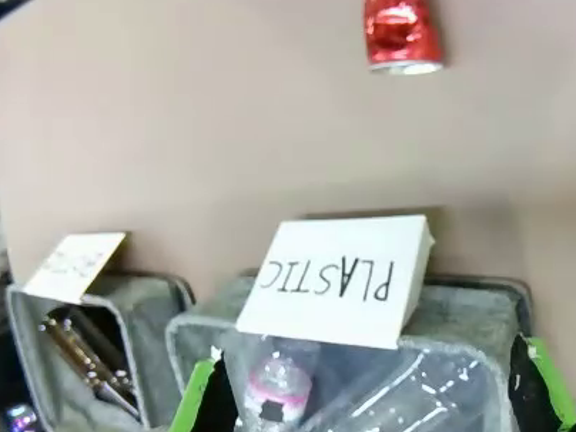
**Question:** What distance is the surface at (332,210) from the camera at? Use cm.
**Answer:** Its depth is about 46.8 cm.

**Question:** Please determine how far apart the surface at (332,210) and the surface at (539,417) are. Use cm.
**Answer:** 36.6 cm or so.

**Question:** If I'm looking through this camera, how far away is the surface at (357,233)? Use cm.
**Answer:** Roughly 38.9 cm.

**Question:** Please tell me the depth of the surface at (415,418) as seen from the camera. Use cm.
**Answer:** I'd say 44.5 cm.

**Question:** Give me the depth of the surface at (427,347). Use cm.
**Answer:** I'd estimate 30.9 cm.

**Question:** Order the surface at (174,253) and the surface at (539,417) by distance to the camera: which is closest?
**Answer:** Looks like the surface at (539,417).

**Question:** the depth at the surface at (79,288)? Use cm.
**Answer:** Its depth is about 57.6 cm.

